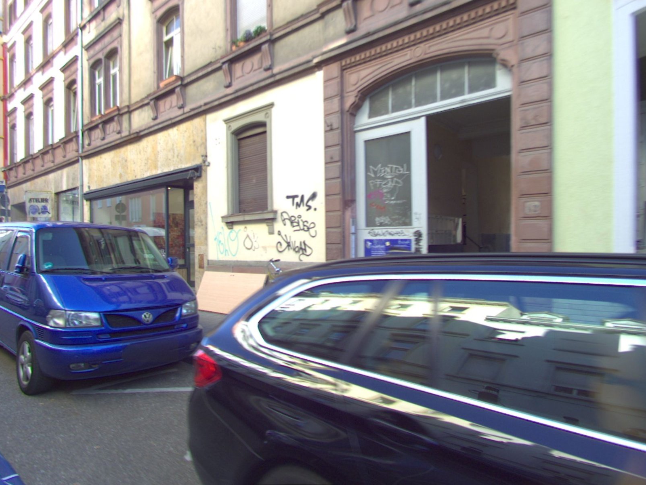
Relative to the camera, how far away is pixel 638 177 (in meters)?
4.39

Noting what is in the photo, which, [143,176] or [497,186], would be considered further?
[497,186]

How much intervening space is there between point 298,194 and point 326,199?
71 cm

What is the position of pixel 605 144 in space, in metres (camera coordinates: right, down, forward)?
(3.01, -1.02, 4.51)

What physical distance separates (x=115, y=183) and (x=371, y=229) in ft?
28.7

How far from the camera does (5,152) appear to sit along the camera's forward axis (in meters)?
18.8

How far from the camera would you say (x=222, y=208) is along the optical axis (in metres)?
8.52

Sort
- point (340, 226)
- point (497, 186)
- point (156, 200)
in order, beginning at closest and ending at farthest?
point (340, 226) < point (497, 186) < point (156, 200)

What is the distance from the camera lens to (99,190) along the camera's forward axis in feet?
38.9

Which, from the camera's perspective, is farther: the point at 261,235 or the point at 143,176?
the point at 143,176

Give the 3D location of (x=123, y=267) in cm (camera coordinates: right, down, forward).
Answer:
(-246, 30, 481)

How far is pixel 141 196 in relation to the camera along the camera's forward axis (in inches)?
461

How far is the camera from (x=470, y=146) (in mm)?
11388

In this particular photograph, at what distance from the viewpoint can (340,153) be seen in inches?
257

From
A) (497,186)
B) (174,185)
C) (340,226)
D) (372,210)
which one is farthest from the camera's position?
(497,186)

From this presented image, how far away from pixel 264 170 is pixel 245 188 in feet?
2.08

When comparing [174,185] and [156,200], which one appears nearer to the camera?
[174,185]

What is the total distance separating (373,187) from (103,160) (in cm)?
920

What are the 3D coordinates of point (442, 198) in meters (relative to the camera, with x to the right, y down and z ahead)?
(2.81, -1.01, 9.71)

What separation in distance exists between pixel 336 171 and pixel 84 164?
10.4m

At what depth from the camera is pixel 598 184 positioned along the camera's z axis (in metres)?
4.57

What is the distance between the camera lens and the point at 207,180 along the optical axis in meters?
8.82

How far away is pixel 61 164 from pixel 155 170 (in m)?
6.63
